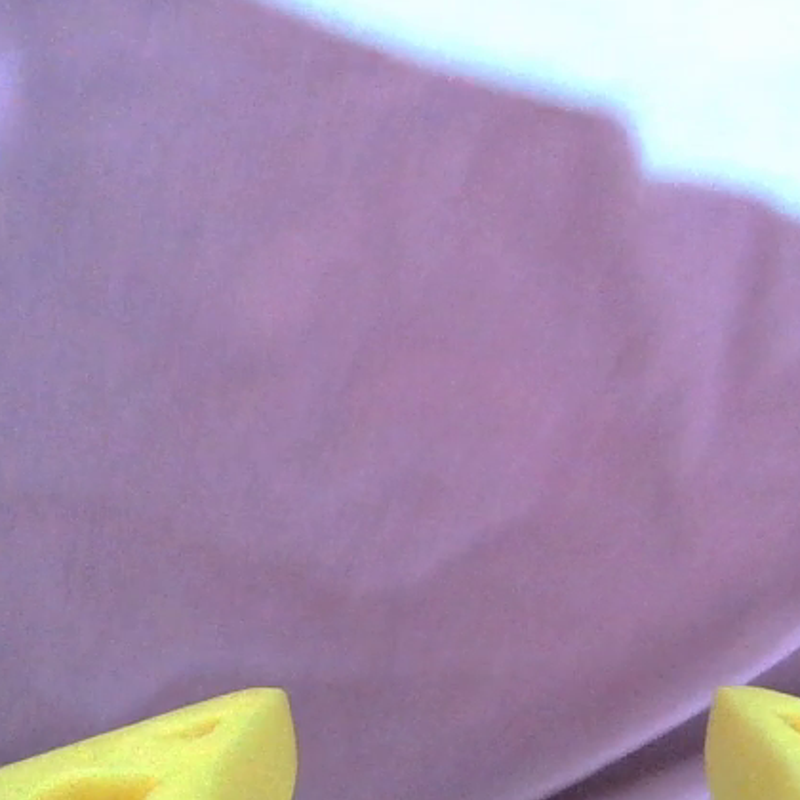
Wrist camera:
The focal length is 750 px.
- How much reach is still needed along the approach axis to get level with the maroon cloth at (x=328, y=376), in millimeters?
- 71 mm
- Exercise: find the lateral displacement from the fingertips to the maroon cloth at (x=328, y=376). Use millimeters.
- left by 33 mm
